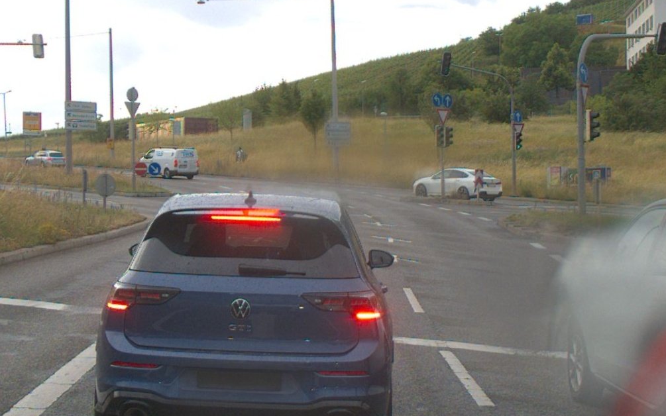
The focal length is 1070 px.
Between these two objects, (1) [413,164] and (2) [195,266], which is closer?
(2) [195,266]

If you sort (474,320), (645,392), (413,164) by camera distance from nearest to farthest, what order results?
1. (645,392)
2. (474,320)
3. (413,164)

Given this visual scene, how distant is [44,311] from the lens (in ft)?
39.4

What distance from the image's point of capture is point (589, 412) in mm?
7825

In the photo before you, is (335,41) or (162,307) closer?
(162,307)

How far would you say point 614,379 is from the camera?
777cm

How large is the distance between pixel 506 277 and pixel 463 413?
11.1m

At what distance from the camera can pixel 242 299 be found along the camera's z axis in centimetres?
577

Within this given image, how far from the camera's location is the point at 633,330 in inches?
280

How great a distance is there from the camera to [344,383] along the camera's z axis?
5729 mm

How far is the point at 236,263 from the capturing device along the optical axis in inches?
227

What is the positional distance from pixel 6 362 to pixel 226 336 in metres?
3.87

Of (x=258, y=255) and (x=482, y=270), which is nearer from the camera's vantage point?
(x=258, y=255)

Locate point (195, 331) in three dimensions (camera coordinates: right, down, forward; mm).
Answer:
(-746, 639, 5765)

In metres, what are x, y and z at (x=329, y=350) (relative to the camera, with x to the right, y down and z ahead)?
(-0.03, 0.73, 5.77)

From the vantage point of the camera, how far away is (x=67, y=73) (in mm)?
58269

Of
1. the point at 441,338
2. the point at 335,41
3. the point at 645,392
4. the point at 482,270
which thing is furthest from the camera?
the point at 335,41

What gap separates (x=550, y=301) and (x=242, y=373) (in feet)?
33.3

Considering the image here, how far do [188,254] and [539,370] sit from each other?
4687mm

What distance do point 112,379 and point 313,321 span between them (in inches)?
45.1

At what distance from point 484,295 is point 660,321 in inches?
367

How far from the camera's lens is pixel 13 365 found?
28.5ft

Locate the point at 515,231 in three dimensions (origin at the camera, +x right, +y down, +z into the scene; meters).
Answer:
(4.91, 0.60, 29.32)
